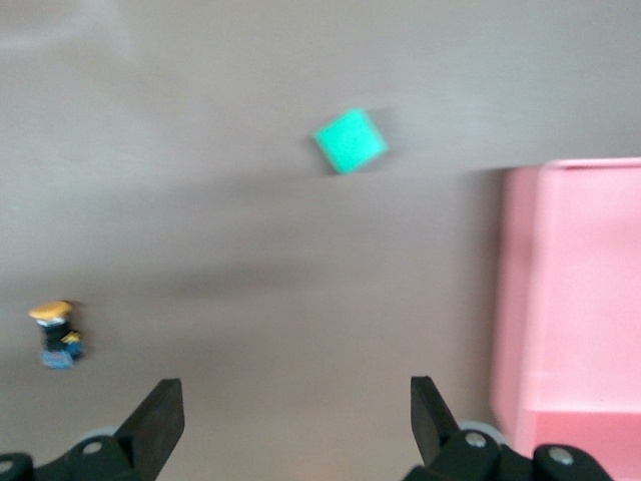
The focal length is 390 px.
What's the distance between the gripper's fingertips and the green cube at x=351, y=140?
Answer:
269 mm
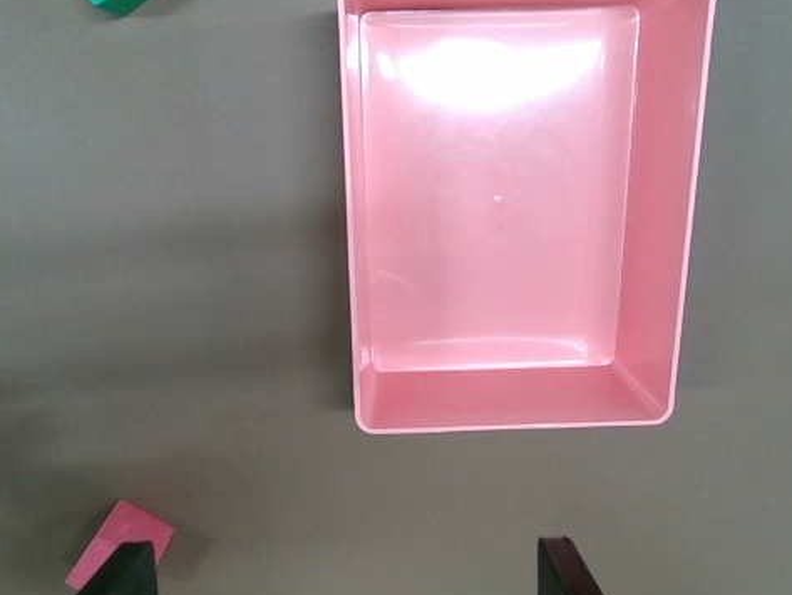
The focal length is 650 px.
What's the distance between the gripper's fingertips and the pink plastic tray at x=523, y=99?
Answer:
438 mm
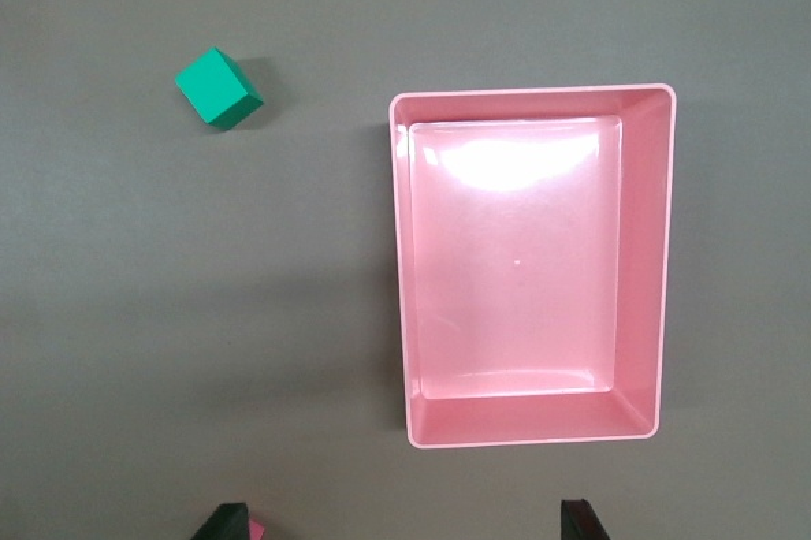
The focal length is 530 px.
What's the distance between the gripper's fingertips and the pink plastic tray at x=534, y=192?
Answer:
444 mm
